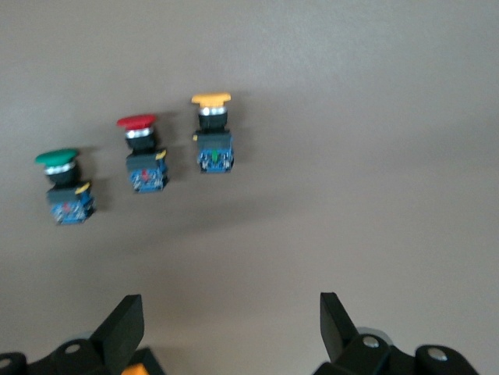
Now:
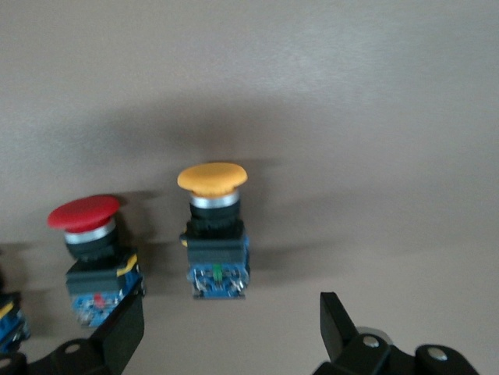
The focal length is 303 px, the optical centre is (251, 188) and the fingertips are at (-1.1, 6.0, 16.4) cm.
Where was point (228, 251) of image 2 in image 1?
[221, 141]
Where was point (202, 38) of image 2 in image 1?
[204, 17]
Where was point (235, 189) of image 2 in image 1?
[225, 104]
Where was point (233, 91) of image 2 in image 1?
[223, 48]
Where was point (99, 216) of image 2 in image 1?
[145, 121]
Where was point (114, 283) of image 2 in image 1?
[154, 163]
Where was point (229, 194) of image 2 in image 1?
[221, 106]
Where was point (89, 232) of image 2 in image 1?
[139, 131]
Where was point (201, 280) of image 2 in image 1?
[205, 161]
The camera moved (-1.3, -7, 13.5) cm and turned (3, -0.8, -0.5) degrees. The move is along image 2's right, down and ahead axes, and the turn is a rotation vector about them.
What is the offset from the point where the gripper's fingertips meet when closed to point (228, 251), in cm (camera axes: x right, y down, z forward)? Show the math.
Same point in image 1: (221, 141)
Lens distortion: small
Without the rotation = (221, 141) rotated by (-3, 0.8, 0.5) degrees = (226, 157)
Disparity in y = 157 - 251 = -94 px
Pixels from centre = 157 - 188 = -31 px
Depth = (focal length × move down - pixels from centre × move ahead) / disparity = (303 × (-7) - (-31) × 13.5) / (-94) = (-2121 - (-418.5)) / (-94) = -1702.5 / (-94) = 18.1 cm
Right of the camera = (x - centre x) × depth / focal length = (228 - 251) × 18.1 / 303 = -1.4 cm
Down from the camera = (y - centre y) × depth / focal length = (251 - 188) × 18.1 / 303 = 3.8 cm
From the fingertips = (right, down, depth) - fingertips = (-1.4, 3.8, 18.1) - (-1.1, 6.0, 16.4) = (-0.3, -2.2, 1.7) cm
Would the fingertips close on that exact spot? no
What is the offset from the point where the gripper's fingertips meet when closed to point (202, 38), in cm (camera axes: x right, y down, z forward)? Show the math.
Same point in image 1: (204, 17)
Lens distortion: small
Without the rotation = (204, 17) rotated by (-3, 0.8, 0.5) degrees = (211, 37)
Disparity in x = 211 - 202 = 9 px, too small to triangulate
Depth ≈ 17.3 cm
Right of the camera = (x - centre x) × depth / focal length = (202 - 251) × 17.3 / 303 = -2.8 cm
Down from the camera = (y - centre y) × depth / focal length = (38 - 188) × 17.3 / 303 = -8.6 cm
From the fingertips = (right, down, depth) - fingertips = (-2.8, -8.6, 17.3) - (-1.1, 6.0, 16.4) = (-1.7, -14.6, 0.9) cm
Would the fingertips close on that exact spot? no
